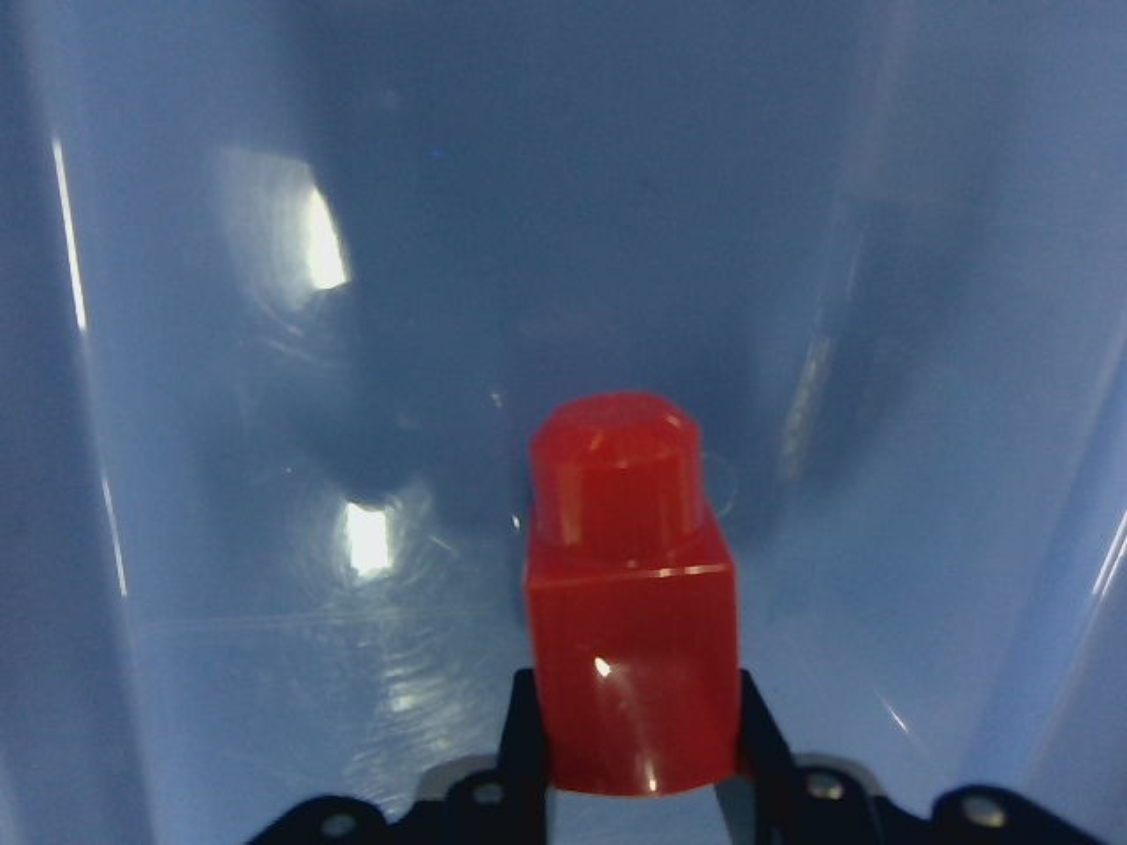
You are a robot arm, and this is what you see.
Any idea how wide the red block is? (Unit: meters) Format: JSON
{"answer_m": 0.033}
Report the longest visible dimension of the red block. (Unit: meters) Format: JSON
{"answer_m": 0.067}
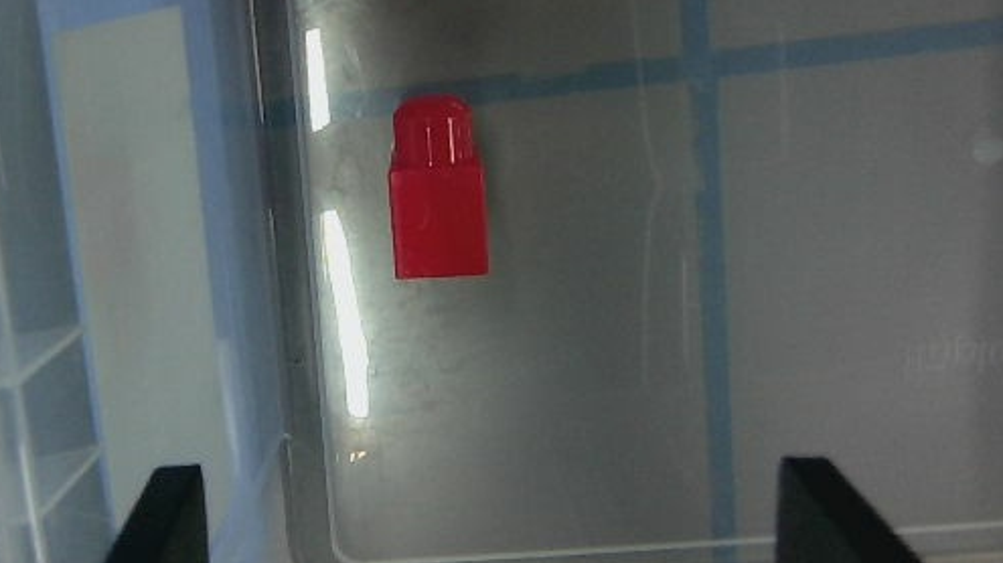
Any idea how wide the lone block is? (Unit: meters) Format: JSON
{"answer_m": 0.031}
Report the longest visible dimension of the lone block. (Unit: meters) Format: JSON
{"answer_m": 0.058}
